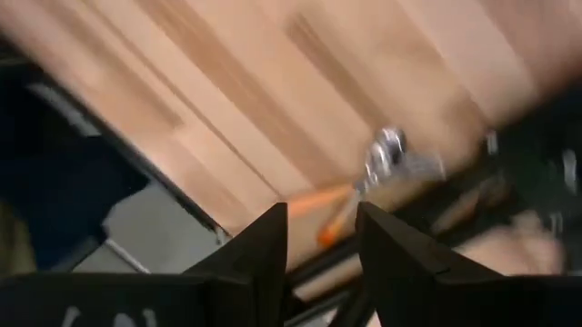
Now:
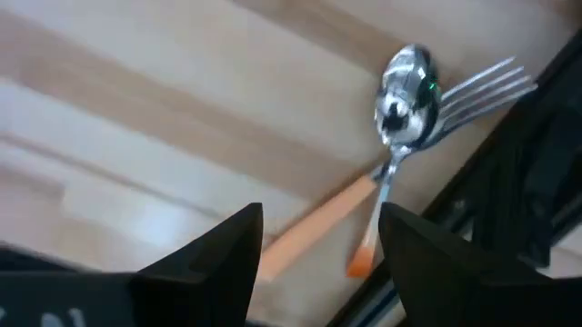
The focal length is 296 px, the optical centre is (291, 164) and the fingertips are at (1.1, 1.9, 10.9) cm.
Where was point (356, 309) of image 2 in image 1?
[313, 263]
